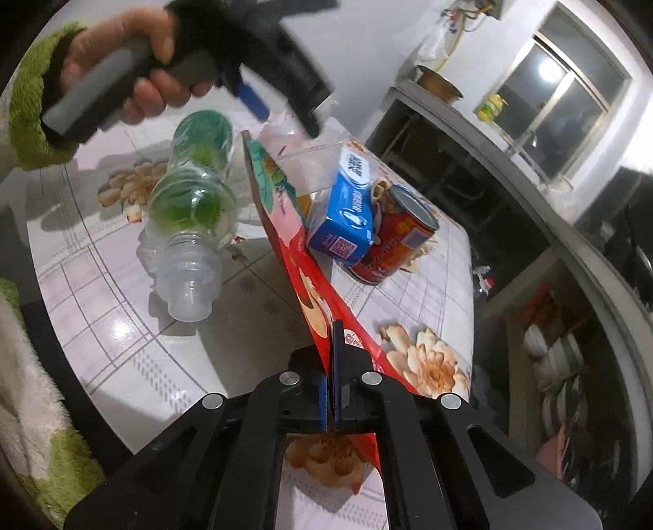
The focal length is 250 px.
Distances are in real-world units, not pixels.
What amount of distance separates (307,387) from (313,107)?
15.8 cm

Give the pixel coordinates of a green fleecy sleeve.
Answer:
(28, 110)

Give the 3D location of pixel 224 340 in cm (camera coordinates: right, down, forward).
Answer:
(-8.2, 5.4, 17.8)

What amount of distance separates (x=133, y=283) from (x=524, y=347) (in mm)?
1073

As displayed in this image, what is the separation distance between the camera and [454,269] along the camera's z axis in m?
0.48

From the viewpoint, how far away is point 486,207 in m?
1.27

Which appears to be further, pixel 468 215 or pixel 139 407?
pixel 468 215

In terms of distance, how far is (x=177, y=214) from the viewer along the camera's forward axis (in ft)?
0.42

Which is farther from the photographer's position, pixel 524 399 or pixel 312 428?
pixel 524 399

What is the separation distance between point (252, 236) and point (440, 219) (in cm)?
56.2

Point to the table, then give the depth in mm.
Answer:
(122,326), 134 mm

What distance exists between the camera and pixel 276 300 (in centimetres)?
22.7

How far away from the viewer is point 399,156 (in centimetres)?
154.0

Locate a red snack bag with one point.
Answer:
(310,285)

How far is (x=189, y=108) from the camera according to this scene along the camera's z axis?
1.035ft

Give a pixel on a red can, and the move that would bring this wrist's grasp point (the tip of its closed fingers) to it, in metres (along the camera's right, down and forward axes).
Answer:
(396, 240), offset (0.066, -0.068, 0.128)

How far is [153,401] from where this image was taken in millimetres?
118

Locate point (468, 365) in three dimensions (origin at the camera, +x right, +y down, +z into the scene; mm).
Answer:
(193, 135, 302)

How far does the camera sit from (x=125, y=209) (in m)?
0.19

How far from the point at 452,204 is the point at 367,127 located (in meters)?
0.69

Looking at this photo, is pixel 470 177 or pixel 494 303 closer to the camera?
pixel 494 303
